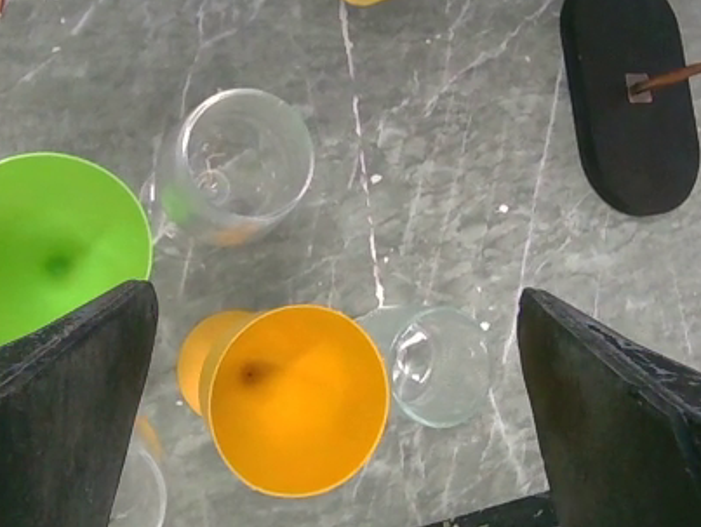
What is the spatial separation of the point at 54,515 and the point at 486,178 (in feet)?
1.539

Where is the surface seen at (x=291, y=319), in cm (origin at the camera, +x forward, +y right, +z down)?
(32.4, -2.8, 2.6)

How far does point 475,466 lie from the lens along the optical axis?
52.2 cm

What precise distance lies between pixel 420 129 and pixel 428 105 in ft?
0.070

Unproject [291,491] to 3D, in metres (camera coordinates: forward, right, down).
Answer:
(0.301, -0.026, 0.098)

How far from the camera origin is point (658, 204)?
583mm

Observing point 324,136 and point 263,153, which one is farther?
point 324,136

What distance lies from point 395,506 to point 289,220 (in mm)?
217

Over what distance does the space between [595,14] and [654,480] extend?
55.8cm

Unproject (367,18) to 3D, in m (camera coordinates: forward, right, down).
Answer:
(0.507, 0.013, -0.187)

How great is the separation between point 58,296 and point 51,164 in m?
0.114

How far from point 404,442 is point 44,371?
0.426 m

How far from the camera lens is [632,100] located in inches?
22.56

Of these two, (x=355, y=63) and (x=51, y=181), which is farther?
(x=355, y=63)

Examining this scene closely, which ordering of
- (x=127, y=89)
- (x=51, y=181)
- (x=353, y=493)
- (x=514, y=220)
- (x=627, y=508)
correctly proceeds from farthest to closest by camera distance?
(x=514, y=220), (x=353, y=493), (x=127, y=89), (x=51, y=181), (x=627, y=508)

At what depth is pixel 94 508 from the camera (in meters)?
0.126

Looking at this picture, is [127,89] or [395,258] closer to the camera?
[127,89]

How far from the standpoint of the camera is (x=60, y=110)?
16.72 inches

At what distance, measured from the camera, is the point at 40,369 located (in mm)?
98

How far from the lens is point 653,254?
1.955 ft

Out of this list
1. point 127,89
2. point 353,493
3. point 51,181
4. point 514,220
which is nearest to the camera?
point 51,181

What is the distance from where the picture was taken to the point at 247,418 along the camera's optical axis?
36.6 centimetres

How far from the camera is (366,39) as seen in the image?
50.5cm
